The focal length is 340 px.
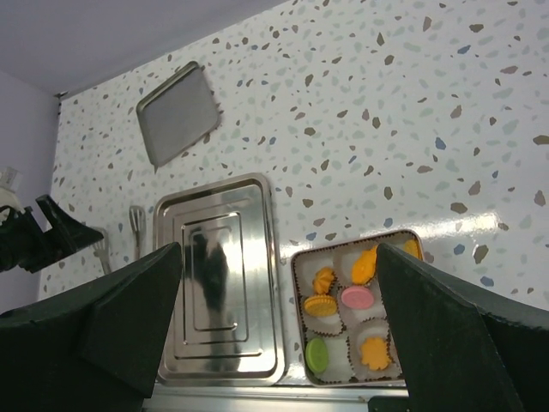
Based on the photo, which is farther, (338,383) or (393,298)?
(338,383)

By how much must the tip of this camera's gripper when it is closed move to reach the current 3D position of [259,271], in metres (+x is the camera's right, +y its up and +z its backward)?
(-0.035, -0.083, -0.415)

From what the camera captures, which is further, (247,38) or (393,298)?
(247,38)

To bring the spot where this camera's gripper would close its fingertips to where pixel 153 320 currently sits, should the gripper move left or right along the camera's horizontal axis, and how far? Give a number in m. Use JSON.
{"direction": "left", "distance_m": 0.043}

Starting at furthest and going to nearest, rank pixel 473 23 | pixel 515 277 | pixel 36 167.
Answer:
pixel 36 167 → pixel 473 23 → pixel 515 277

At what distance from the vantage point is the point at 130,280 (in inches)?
3.95

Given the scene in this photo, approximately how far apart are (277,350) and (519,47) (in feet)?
1.858

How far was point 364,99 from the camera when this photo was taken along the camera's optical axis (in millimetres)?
556

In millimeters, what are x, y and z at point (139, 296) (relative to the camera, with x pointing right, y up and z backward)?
(-45, -27, -105)

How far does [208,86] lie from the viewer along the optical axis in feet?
2.317

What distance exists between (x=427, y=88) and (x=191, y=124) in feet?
1.481

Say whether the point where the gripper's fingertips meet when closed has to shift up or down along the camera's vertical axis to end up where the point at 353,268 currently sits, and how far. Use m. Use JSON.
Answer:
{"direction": "down", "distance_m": 0.063}

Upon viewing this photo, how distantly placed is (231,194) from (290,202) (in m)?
0.120

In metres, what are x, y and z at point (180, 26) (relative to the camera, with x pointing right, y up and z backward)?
(-0.227, 0.416, -0.751)

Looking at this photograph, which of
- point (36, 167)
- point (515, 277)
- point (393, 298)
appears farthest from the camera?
point (36, 167)

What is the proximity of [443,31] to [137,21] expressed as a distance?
0.622 meters

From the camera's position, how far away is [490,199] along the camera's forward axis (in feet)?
1.477

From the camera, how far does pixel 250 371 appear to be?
531 millimetres

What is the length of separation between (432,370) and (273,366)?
470 mm

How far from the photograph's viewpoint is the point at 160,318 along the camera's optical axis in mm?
123

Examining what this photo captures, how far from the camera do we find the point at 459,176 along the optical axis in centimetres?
47.2

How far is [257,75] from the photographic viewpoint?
2.162ft

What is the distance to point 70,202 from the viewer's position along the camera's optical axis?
0.810 meters

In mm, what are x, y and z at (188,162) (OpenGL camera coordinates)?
(-188, 98, -682)

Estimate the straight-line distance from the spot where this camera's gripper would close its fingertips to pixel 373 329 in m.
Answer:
0.363

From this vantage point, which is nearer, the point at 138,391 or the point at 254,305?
the point at 138,391

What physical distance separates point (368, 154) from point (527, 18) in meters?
0.291
